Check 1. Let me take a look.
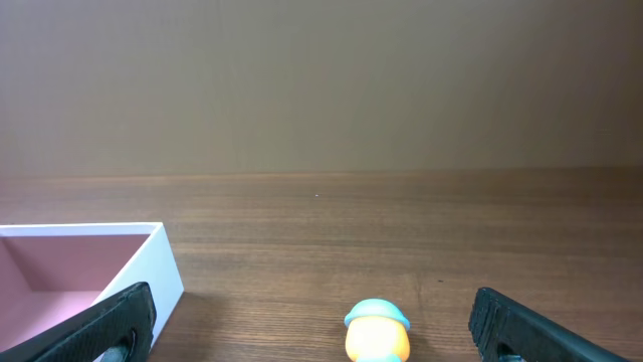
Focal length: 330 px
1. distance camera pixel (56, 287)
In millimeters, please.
About 369 mm from the camera.
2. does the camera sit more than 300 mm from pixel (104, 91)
yes
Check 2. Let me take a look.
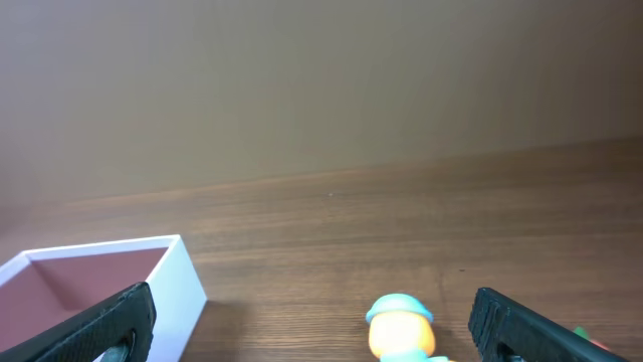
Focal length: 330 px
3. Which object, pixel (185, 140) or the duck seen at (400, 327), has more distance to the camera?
Pixel (185, 140) lies farther out.
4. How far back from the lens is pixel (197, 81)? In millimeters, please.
Around 588 mm.
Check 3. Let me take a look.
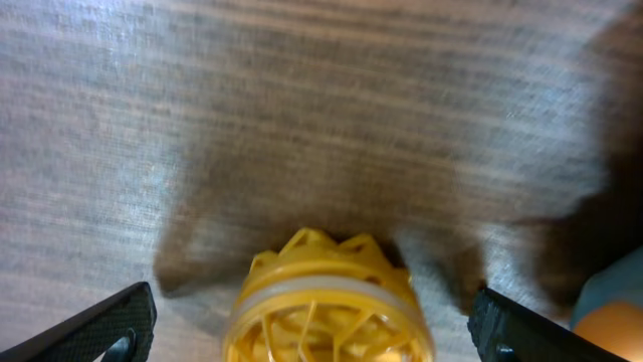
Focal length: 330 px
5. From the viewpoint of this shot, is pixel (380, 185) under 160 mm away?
yes
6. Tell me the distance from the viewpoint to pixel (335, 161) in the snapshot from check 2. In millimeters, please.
Depth: 635 mm.
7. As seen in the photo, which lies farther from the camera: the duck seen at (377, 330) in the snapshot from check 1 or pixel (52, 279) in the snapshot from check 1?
Pixel (52, 279) in the snapshot from check 1 is more distant.
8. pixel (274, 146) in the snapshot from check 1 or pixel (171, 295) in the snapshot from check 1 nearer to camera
Pixel (171, 295) in the snapshot from check 1 sits closer.
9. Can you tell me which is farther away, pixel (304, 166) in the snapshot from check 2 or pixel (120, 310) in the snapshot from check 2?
Pixel (304, 166) in the snapshot from check 2, it's more distant.
